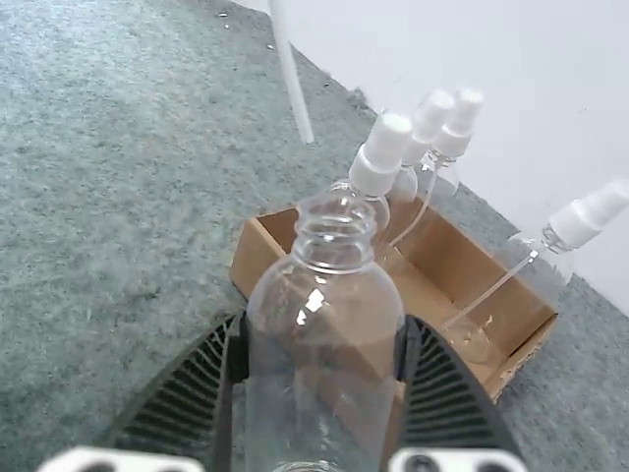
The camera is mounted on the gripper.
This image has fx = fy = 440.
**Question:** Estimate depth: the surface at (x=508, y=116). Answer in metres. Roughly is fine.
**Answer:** 0.46 m

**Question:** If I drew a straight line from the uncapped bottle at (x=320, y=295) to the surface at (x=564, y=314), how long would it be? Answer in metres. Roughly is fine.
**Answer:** 0.34 m

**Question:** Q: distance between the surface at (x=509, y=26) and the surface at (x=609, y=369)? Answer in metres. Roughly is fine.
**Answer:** 0.32 m

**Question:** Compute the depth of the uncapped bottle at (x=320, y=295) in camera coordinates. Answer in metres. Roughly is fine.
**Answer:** 0.11 m

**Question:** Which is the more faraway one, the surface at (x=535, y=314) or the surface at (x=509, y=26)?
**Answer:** The surface at (x=509, y=26)

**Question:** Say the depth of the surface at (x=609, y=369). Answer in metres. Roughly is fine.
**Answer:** 0.35 m

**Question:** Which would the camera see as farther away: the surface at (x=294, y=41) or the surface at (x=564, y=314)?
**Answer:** The surface at (x=294, y=41)

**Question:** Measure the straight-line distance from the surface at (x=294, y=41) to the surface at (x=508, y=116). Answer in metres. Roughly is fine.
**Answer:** 0.33 m

